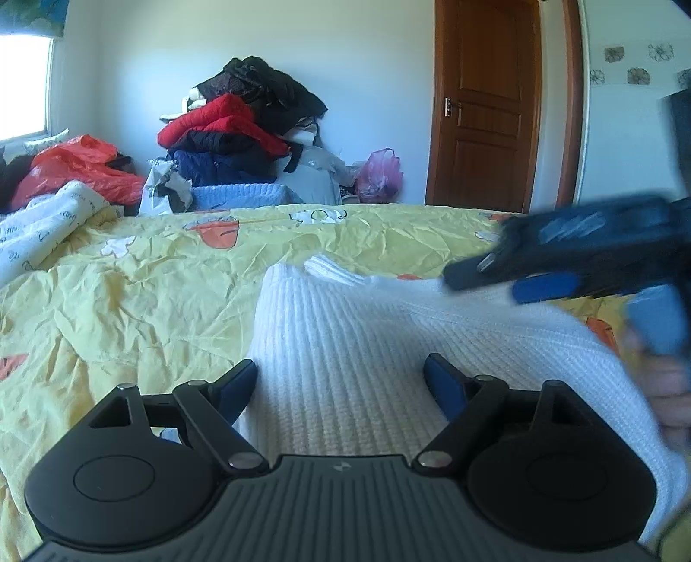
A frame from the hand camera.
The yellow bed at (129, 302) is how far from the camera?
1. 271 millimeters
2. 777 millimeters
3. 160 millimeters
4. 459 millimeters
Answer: 1.
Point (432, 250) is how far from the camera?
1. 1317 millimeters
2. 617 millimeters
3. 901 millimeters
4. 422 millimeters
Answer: 4.
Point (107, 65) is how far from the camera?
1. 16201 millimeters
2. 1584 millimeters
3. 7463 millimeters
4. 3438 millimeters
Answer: 2.
